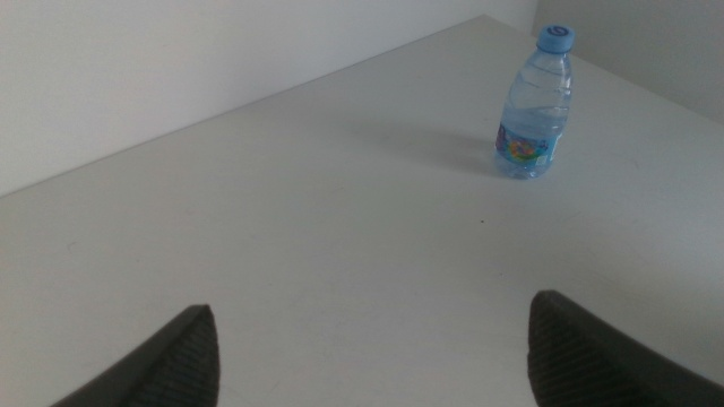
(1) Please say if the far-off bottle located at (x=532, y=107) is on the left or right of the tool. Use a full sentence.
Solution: Relative to my fingers, the far-off bottle located at (x=532, y=107) is on my right.
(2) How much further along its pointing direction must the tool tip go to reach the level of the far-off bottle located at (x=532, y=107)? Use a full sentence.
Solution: Along the gripper's pointing direction, the far-off bottle located at (x=532, y=107) lies ahead of the fingertips by 410 millimeters.
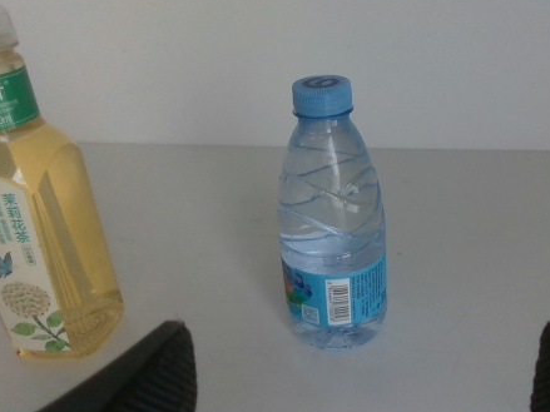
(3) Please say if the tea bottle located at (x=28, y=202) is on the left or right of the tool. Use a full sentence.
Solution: Relative to my fingers, the tea bottle located at (x=28, y=202) is on my left.
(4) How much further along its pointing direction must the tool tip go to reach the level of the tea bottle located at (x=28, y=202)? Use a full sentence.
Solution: Along the gripper's pointing direction, the tea bottle located at (x=28, y=202) lies ahead of the fingertips by 180 millimeters.
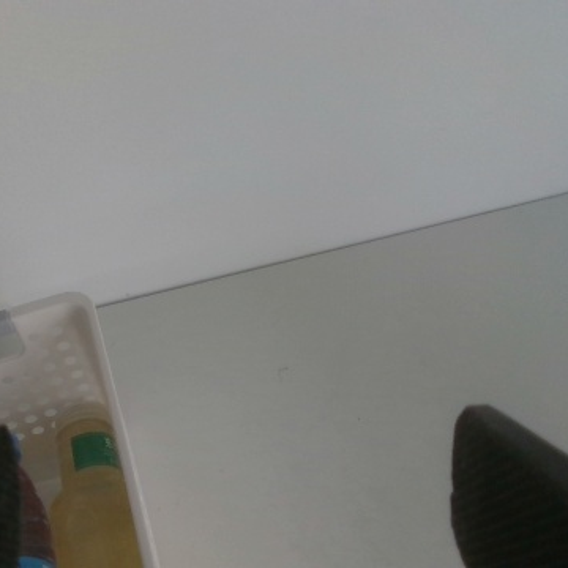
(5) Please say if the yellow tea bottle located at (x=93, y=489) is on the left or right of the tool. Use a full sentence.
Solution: Relative to my fingers, the yellow tea bottle located at (x=93, y=489) is on my left.
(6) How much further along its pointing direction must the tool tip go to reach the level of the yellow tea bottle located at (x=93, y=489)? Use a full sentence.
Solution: Along the gripper's pointing direction, the yellow tea bottle located at (x=93, y=489) lies ahead of the fingertips by 290 millimeters.
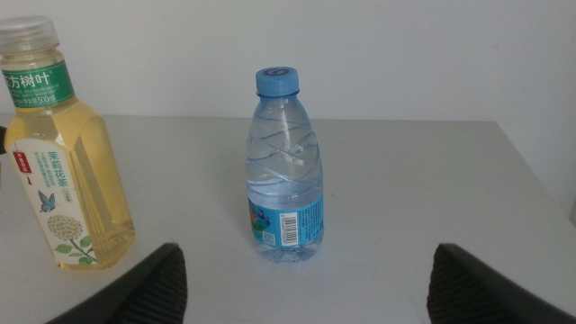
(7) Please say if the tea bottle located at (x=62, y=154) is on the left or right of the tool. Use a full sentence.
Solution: Relative to my fingers, the tea bottle located at (x=62, y=154) is on my left.
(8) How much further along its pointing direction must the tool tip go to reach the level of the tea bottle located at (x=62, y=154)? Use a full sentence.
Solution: Along the gripper's pointing direction, the tea bottle located at (x=62, y=154) lies ahead of the fingertips by 179 millimeters.
